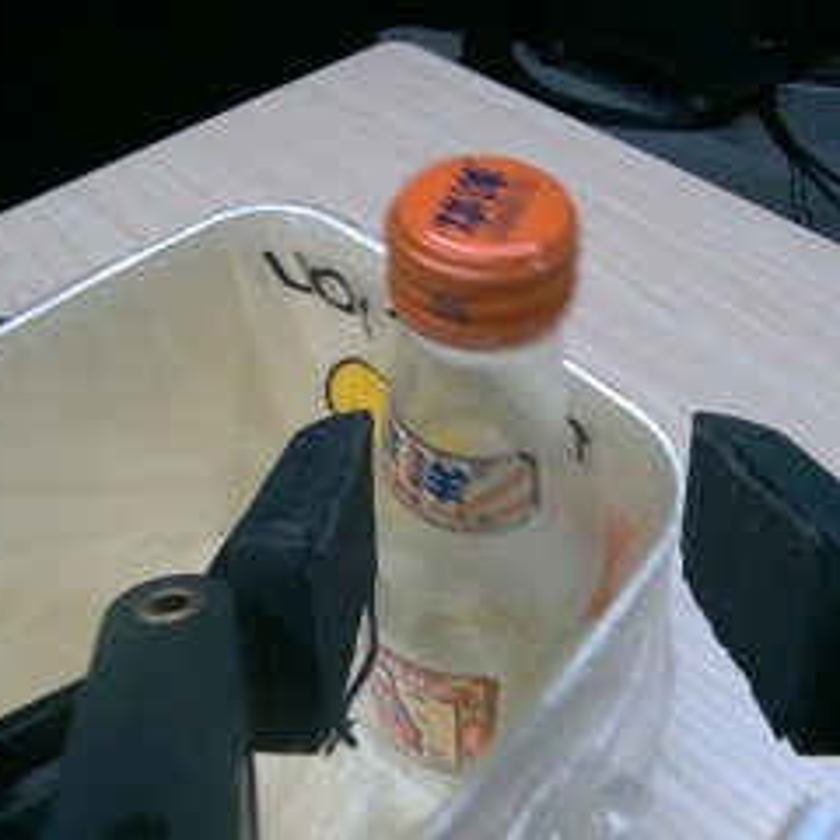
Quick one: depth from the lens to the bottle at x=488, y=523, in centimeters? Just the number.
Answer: 14
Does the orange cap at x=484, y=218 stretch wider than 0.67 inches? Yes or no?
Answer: Yes
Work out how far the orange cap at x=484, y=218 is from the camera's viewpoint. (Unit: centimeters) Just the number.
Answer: 11
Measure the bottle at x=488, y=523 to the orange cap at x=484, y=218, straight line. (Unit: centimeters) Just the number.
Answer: 5
